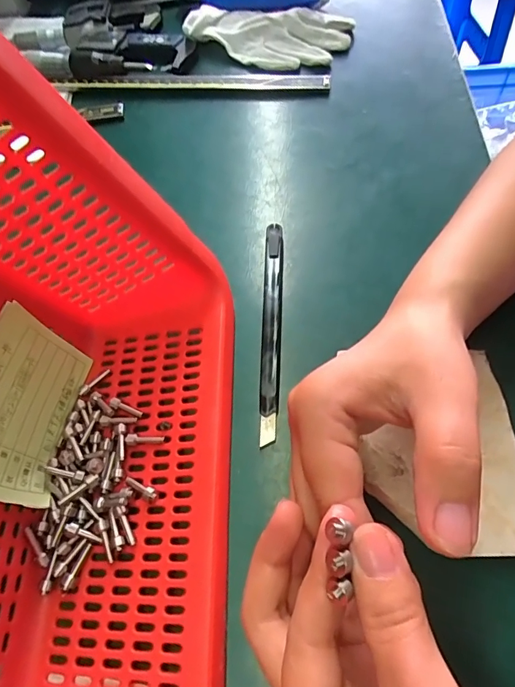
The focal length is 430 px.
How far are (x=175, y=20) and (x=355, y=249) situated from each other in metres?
0.332

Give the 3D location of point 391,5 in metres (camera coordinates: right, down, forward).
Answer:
(0.129, -0.325, 0.412)

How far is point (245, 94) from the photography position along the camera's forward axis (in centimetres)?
37.5

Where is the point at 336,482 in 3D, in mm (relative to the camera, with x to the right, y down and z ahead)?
(29, 51, 157)

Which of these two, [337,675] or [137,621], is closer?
[337,675]

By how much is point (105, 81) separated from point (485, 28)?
129.7cm

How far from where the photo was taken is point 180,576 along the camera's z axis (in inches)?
8.31

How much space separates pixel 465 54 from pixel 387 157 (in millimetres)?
1464

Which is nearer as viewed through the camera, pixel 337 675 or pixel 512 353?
pixel 337 675

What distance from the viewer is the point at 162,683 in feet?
0.635

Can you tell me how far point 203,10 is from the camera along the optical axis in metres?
0.398

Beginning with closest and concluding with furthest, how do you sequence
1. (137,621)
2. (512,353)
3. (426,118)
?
(137,621) < (512,353) < (426,118)

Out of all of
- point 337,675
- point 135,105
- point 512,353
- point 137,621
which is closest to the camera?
point 337,675

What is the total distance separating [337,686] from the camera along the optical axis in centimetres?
13.4

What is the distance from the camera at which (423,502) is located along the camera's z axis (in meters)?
0.133

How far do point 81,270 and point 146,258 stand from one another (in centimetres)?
3.8

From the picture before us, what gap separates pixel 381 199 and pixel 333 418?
0.706 feet

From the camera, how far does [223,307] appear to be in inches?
10.74

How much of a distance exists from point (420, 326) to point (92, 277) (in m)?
0.183

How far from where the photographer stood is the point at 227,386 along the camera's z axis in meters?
0.252

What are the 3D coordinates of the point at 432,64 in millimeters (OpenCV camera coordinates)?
(155, -247, 378)

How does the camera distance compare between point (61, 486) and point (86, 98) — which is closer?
point (61, 486)

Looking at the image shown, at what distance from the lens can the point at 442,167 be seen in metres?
0.325
